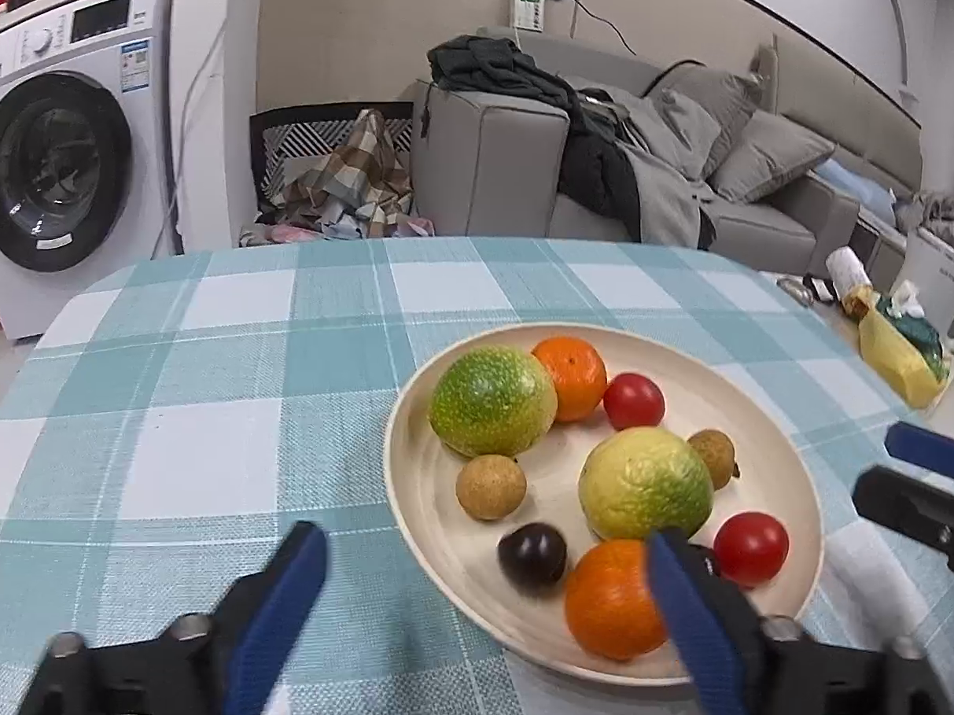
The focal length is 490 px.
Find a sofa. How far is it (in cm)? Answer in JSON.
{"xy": [762, 235], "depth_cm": 112.8}
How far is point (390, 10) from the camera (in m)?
1.11
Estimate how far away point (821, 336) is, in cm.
38.8
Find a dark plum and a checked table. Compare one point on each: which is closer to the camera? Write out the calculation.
Dark plum: pixel (533, 556), depth ~ 15.1 cm
Checked table: pixel (201, 417), depth ~ 21.2 cm
Comparison: 15.1 < 21.2
Closer to the camera: dark plum
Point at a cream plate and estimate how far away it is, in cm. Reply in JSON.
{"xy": [783, 448], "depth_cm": 21.2}
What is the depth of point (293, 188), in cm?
134.3
